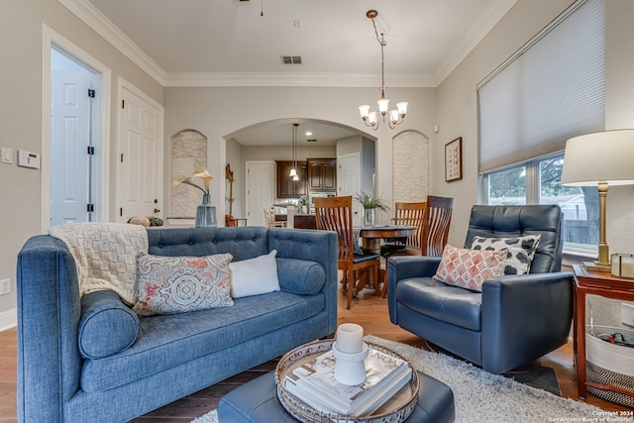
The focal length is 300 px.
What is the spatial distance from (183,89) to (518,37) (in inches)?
176

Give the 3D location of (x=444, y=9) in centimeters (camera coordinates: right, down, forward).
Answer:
(133, -212, 309)

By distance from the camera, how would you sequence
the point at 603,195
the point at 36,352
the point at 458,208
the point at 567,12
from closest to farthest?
the point at 36,352 → the point at 603,195 → the point at 567,12 → the point at 458,208

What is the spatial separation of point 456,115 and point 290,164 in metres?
4.80

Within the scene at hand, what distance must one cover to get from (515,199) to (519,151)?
492 millimetres

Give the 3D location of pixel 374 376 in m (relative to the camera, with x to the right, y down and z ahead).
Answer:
(0.18, 0.51, 0.91)

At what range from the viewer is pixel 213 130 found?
4719 mm

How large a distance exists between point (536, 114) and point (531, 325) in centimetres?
189

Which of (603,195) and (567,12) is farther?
(567,12)

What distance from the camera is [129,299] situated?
148 centimetres

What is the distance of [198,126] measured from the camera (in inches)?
185

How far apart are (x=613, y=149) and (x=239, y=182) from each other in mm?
7340

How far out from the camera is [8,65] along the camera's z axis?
2.36m

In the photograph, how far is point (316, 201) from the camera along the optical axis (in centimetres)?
304

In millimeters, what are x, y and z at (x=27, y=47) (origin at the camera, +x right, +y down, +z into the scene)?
(-2457, -1394, 2504)

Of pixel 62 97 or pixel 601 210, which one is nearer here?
pixel 601 210

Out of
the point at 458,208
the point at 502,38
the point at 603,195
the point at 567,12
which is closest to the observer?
the point at 603,195

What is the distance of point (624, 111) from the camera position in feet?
5.74

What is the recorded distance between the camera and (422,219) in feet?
11.1

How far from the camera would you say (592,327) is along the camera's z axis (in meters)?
1.75

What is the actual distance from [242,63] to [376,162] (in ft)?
8.30

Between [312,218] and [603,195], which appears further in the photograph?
[312,218]

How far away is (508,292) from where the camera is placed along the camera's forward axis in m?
1.49
